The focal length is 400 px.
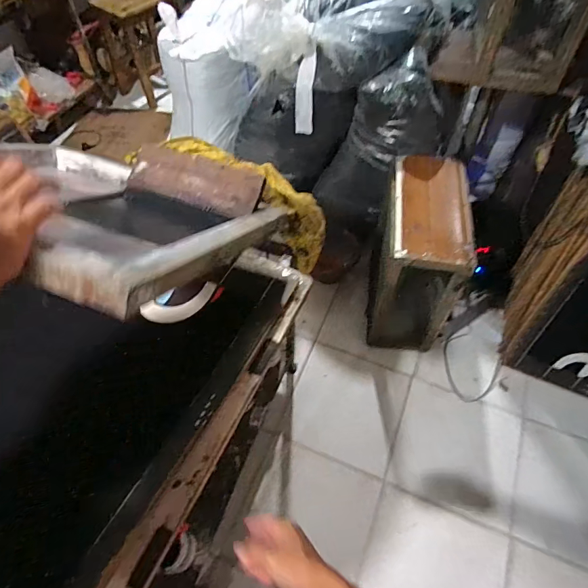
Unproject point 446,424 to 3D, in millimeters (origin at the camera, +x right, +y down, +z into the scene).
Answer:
(566, 485, 1499)

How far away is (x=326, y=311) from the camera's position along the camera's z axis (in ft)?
5.796

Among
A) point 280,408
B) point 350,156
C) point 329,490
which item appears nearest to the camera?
point 329,490

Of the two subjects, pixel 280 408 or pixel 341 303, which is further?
pixel 341 303

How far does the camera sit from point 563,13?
130.5 centimetres

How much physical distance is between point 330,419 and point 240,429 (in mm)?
424

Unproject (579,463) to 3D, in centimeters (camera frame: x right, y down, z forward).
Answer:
(96.0, 56.8, 135.6)

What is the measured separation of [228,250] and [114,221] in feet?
1.231

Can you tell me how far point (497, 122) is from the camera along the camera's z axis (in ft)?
5.956

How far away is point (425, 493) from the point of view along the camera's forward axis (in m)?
1.325

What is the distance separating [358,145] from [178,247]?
1.269 meters

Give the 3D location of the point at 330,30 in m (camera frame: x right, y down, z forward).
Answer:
(0.122, -0.871, 1.330)

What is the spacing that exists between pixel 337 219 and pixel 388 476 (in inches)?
42.03

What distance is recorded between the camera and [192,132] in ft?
6.006

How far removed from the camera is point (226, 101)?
181.7cm

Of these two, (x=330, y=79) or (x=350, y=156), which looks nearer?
(x=330, y=79)

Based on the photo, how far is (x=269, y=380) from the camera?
4.311 feet

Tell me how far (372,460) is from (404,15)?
1518mm

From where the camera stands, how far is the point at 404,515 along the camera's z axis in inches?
50.46

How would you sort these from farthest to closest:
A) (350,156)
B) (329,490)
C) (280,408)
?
(350,156)
(280,408)
(329,490)

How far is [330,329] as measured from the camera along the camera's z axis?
1712mm

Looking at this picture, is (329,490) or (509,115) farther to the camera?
(509,115)

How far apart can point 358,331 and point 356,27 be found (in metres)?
1.104
